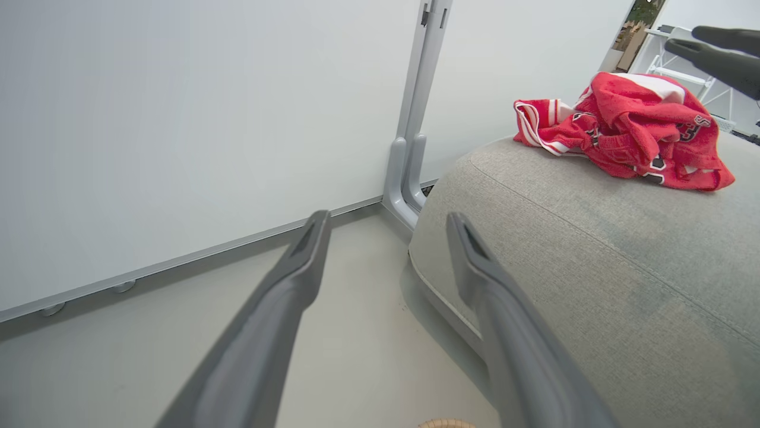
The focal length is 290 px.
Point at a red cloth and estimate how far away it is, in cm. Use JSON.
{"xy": [639, 126], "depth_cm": 30.8}
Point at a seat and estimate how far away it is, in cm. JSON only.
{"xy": [629, 253], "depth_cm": 28.2}
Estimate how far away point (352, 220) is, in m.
0.730
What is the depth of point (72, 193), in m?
0.339
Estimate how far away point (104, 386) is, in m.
0.368
